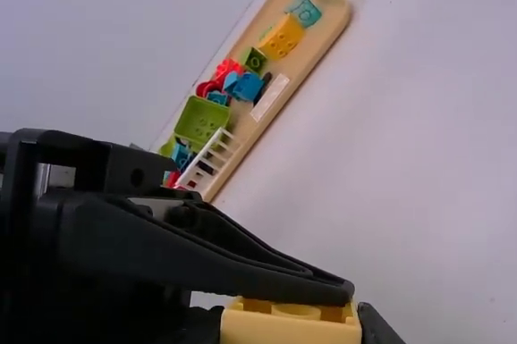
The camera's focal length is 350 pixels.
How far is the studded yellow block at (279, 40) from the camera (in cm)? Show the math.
True size ≈ 6.2 cm
Edges: (265, 55), (298, 22)
Apparent size = sqrt((298 - 265)^2 + (55 - 22)^2) = 47 px
Distance = focal length * true size / apparent size = 350 * 6.2 / 47 = 46.2 cm
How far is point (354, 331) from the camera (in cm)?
7.4
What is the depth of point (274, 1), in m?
0.599
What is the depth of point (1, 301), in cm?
10.0
